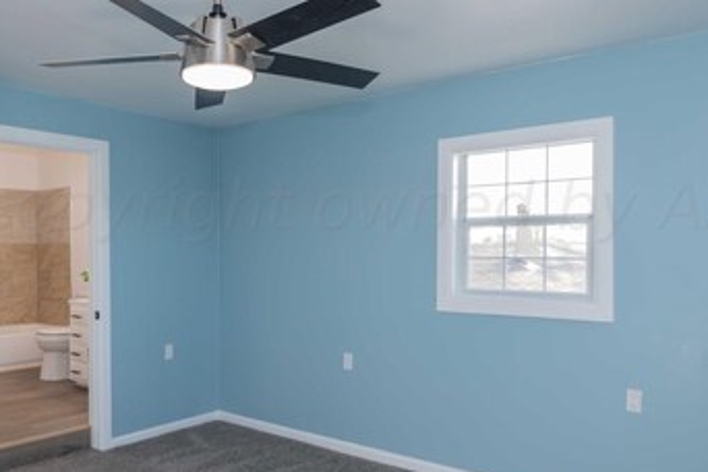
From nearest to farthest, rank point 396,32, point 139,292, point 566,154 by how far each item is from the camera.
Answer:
point 396,32 < point 566,154 < point 139,292

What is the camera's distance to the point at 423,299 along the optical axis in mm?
4396

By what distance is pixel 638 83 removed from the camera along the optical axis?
3.64 meters

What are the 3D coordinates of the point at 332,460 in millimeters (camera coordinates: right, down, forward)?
(-164, 1497, 4539)

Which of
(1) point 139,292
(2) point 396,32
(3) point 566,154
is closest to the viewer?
(2) point 396,32

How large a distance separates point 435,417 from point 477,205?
1.35 meters

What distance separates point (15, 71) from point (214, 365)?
2.84m

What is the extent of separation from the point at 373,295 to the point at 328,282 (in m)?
0.40

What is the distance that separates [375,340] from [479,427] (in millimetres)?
856

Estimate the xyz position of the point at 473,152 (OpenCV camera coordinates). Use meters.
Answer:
(0.71, -0.52, 4.24)

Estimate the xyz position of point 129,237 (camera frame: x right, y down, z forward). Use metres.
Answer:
(-1.67, 0.01, 4.77)

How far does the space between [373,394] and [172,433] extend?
1596 mm

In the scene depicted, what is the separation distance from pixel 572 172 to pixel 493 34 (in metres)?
1.01

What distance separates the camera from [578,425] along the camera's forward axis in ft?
12.6

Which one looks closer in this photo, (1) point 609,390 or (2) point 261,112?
(1) point 609,390

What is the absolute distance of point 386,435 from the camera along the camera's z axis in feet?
15.0

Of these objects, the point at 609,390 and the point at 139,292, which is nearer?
the point at 609,390

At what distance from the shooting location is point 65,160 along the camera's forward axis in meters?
7.50

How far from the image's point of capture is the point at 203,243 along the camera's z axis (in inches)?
211

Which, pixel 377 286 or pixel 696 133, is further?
pixel 377 286

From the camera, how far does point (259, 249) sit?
5227mm

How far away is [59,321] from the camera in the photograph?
25.2ft

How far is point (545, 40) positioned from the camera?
350cm
